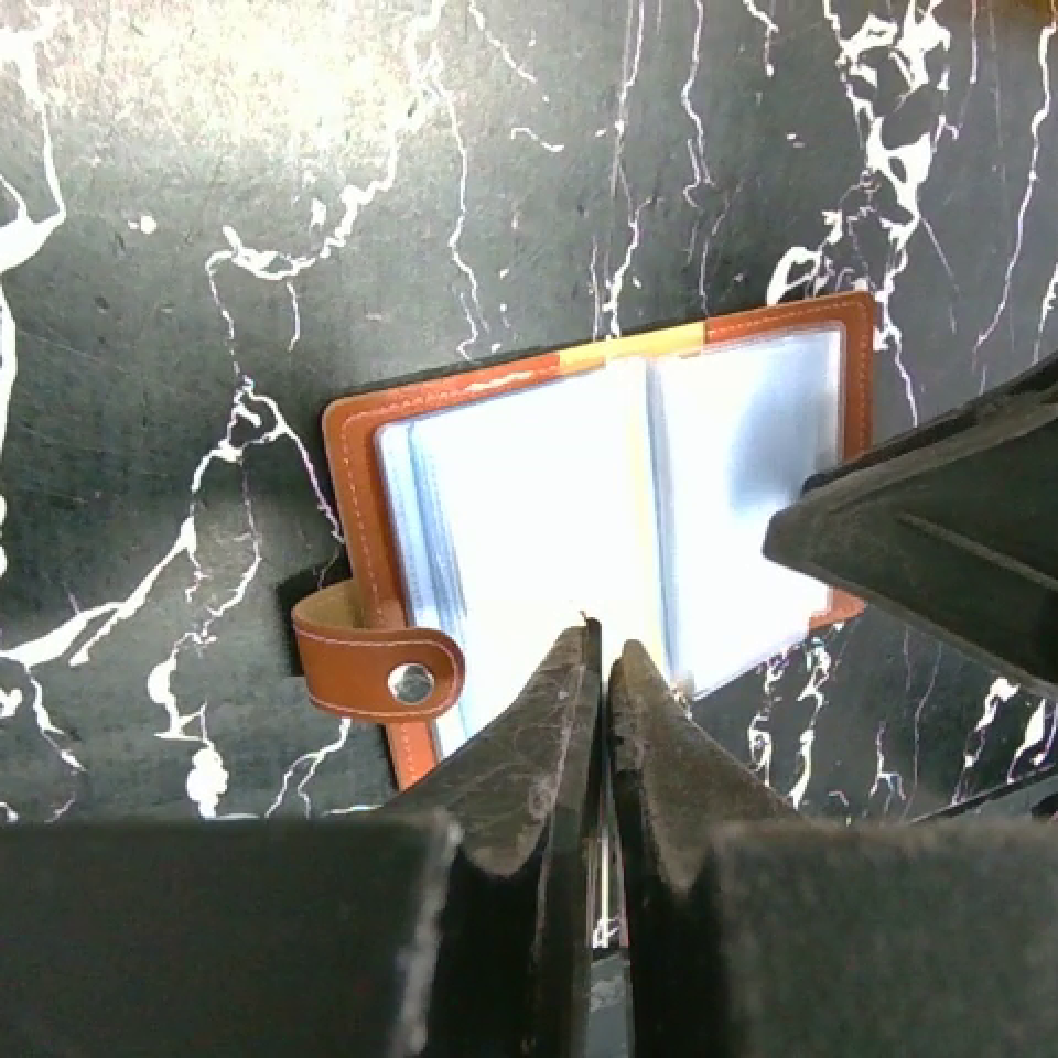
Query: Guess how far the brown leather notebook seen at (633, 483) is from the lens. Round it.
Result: 24 cm
